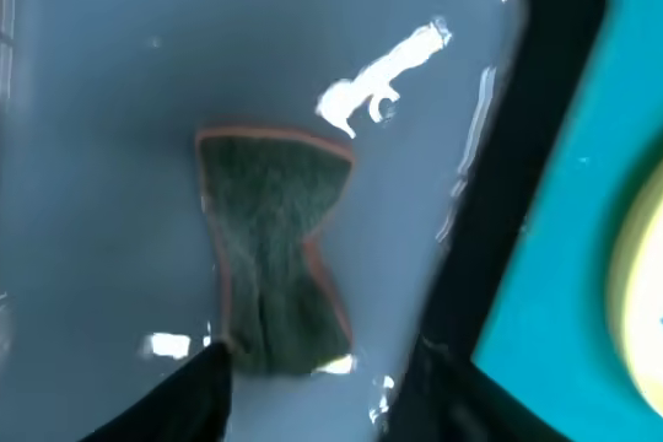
fingertips to the green sponge at (x=269, y=265) along approach axis (m):
0.051
the green sponge at (x=269, y=265) horizontal offset from tool tip (m):
0.021 to the left
